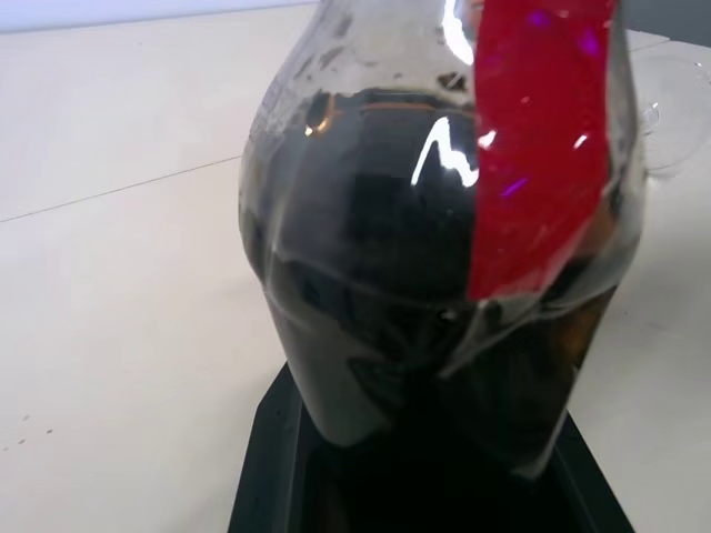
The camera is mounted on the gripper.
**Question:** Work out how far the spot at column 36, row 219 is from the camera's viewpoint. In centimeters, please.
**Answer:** 22.4cm

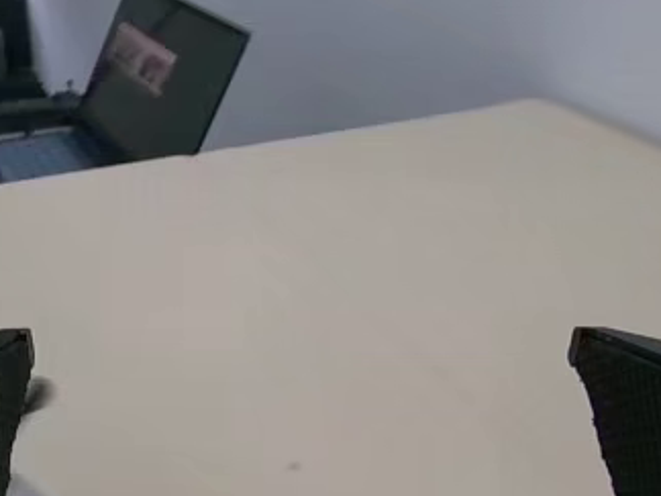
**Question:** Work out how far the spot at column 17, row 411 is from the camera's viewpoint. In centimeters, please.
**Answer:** 9.3cm

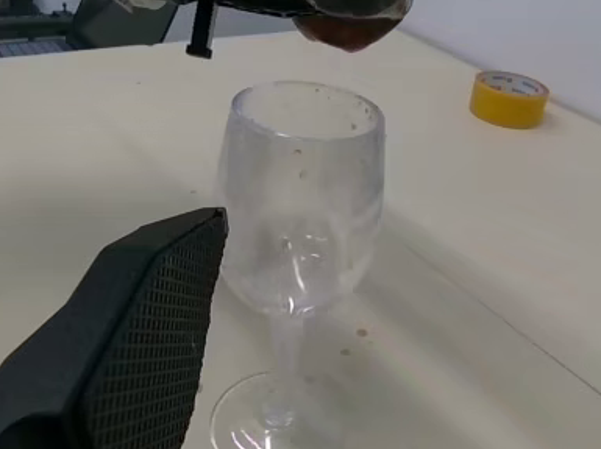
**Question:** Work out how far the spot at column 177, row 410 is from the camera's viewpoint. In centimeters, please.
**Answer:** 8.3cm

